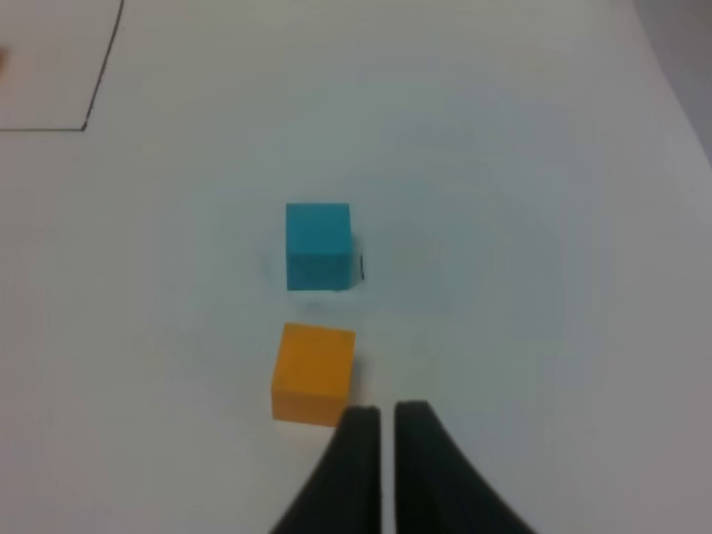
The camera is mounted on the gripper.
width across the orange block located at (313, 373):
0.04m
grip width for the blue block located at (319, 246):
0.04m
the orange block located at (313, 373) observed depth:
0.36m
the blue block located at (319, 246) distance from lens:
0.41m
